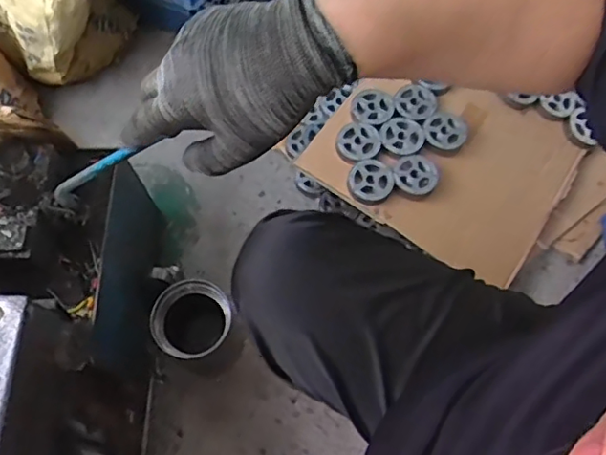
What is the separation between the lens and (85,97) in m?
1.230

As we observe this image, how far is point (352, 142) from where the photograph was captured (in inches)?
40.20

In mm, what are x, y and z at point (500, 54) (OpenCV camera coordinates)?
(140, -122, 400)

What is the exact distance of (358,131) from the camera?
103.5 cm

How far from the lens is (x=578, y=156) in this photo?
110.8 cm

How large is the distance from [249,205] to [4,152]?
1.600 feet

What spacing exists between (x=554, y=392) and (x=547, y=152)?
867 mm

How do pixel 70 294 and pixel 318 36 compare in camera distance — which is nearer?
pixel 318 36

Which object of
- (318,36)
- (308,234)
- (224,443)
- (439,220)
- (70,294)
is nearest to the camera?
(318,36)

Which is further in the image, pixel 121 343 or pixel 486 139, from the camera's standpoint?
pixel 486 139

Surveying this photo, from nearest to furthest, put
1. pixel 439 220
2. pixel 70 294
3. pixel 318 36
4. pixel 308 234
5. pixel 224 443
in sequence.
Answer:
pixel 318 36, pixel 308 234, pixel 70 294, pixel 224 443, pixel 439 220

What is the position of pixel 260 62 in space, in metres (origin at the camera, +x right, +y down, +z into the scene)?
(-0.026, -0.101, 0.347)

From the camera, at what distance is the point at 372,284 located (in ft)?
1.739

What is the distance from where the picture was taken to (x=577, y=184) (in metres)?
1.112

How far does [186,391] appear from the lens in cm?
98.6

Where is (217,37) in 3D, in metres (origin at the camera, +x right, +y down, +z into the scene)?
(-0.054, -0.119, 0.356)

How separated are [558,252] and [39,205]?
2.960 ft

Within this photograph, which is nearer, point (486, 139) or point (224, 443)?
point (224, 443)

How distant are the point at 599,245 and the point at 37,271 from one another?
3.252 feet

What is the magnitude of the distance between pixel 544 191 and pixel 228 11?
2.930 ft

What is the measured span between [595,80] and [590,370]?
21.1 centimetres

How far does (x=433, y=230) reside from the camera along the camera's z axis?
41.12 inches

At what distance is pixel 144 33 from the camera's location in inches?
55.06
